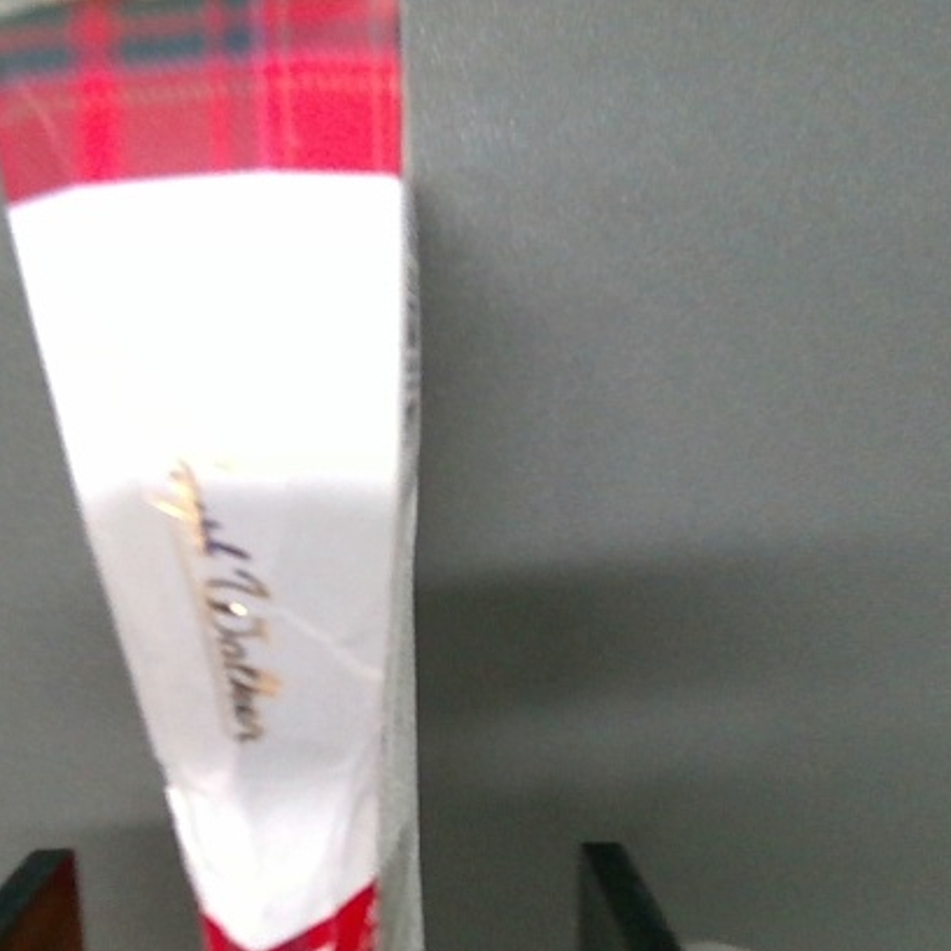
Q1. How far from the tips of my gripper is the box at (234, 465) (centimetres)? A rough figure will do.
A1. Something like 10 cm.

